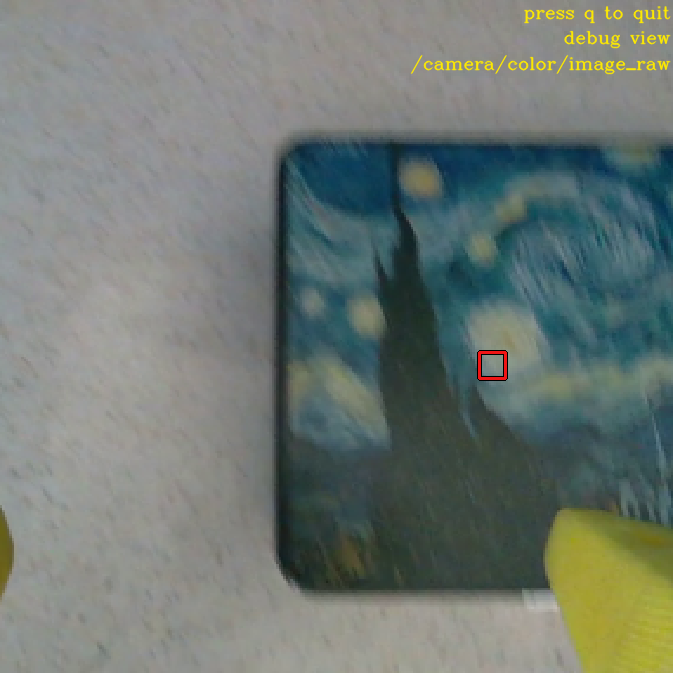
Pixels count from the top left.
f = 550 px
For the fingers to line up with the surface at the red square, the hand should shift 8.1 centimetres right.
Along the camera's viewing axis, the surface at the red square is 20.4 centimetres out.
